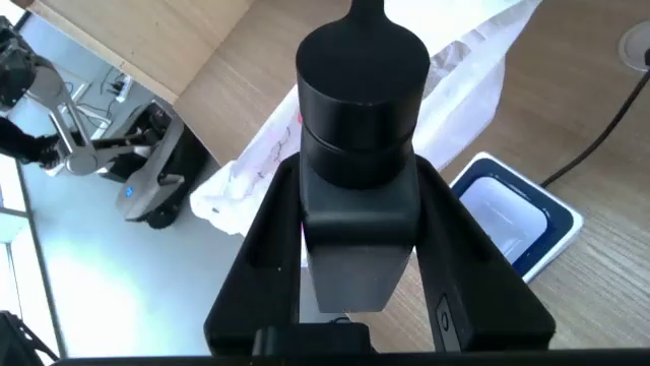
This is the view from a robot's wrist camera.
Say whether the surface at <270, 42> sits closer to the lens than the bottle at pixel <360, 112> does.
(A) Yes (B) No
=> B
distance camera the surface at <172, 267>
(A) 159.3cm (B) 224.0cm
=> A
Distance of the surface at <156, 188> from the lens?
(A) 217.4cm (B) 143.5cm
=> B
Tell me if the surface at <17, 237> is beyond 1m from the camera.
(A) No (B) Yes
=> B
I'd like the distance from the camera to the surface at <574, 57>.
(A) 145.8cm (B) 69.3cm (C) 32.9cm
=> C
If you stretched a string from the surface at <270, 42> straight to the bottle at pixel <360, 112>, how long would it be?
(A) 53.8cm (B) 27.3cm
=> A
